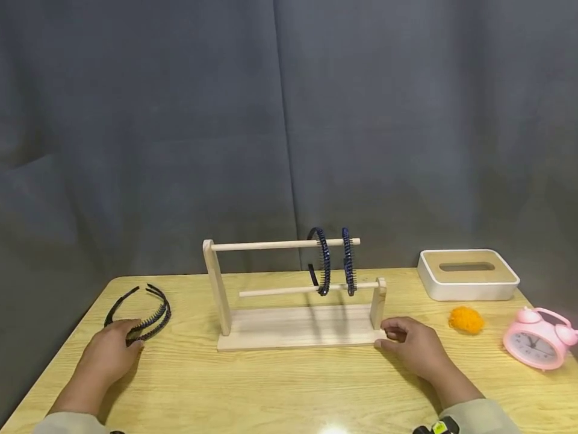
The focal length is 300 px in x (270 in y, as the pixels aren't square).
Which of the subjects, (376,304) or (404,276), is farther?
(404,276)

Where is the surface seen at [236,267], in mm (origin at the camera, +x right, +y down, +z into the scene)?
(-134, 142, 775)

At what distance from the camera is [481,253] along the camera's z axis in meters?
0.692

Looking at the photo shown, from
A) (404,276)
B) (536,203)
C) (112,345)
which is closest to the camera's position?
(112,345)

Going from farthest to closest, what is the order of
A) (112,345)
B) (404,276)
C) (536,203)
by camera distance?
(404,276), (536,203), (112,345)

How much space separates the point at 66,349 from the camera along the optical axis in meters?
0.620

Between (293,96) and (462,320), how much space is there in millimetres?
563

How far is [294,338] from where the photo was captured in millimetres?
603

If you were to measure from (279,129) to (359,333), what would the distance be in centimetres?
46.5

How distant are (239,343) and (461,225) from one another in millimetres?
545

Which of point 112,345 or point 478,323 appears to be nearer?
point 112,345

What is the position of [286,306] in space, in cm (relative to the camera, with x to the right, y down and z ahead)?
(-0.5, 22.2, 67.8)

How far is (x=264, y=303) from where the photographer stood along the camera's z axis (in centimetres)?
67.6

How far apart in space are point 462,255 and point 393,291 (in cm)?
18.0

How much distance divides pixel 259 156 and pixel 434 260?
0.476m

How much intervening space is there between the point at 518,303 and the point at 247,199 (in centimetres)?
64.0

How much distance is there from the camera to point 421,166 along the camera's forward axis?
0.593 meters

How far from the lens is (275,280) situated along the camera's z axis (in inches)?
30.12

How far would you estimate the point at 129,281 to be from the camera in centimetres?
78.1

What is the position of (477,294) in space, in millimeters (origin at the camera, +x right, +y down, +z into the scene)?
(405, 183, 644)

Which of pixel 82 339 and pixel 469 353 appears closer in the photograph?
pixel 469 353

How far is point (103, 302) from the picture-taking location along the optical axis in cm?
71.9

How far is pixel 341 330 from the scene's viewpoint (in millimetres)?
610
